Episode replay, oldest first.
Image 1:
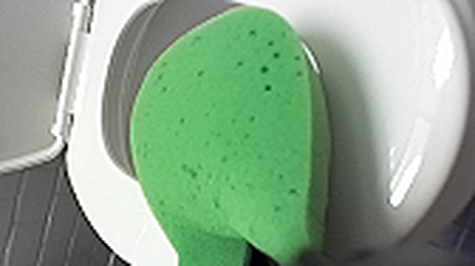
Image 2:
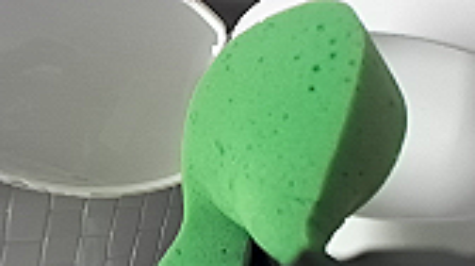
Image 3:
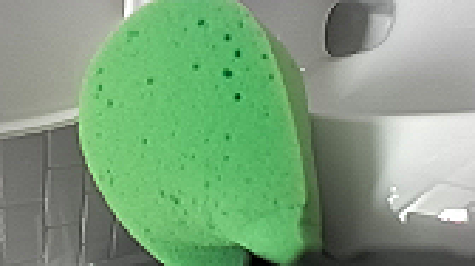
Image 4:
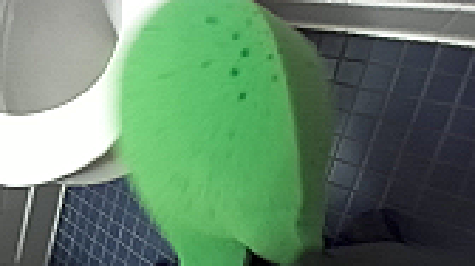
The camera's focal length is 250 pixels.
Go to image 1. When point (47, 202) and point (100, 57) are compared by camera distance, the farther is point (47, 202).
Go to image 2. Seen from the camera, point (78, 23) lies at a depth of 39.9 cm.
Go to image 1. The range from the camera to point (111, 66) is 35.3 cm.
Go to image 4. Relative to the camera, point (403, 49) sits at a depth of 46.8 cm.
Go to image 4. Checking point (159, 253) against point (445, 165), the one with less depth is point (445, 165).
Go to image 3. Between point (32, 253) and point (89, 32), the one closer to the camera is point (89, 32).
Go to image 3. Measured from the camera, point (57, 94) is 26.3 cm away.
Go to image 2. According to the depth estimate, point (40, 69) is 38.1 cm from the camera.
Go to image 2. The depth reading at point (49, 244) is 65.0 cm.
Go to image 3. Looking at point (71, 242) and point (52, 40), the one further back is point (71, 242).
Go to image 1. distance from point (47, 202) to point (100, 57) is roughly 55.8 cm
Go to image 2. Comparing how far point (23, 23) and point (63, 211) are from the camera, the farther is point (63, 211).
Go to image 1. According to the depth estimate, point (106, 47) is 35.6 cm from the camera.
